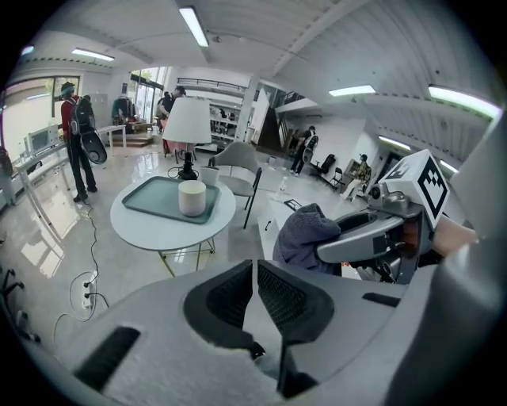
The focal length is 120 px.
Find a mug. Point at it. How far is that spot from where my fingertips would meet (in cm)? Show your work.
Where the fingertips would meet: pixel (261, 257), depth ~ 11.0 cm
Mug: pixel (191, 198), depth ~ 32.5 cm
Forward = object depth - fingertip depth = 32.5 - 11.0 = 21.5 cm
Right of the fingertips ~ -18.8 cm
Down from the fingertips ~ -6.4 cm
Straight-line distance = sqrt(forward**2 + right**2 + down**2) = sqrt(21.5**2 + (-18.8)**2 + (-6.4)**2) = 29.3 cm
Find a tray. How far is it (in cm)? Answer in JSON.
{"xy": [147, 198], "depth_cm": 36.3}
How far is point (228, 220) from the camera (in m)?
0.401
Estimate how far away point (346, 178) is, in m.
3.640
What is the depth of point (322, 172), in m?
4.412
